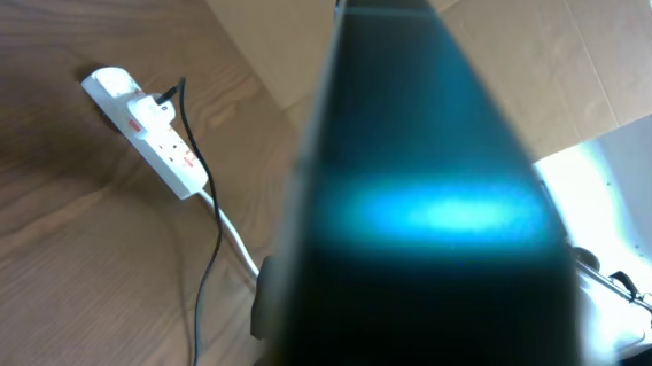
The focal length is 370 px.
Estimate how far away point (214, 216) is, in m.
0.588
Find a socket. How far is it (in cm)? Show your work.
Location: (110, 86)
Edges: (100, 69), (202, 186)
Apparent span = sqrt((202 - 100)^2 + (186 - 69)^2) = 155 px
Physical span: about 20.5 cm
Distance from the camera = focal length * physical span / apparent span = 370 * 20.5 / 155 = 48.9 cm
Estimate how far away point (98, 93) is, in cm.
48.3
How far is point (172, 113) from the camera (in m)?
0.527
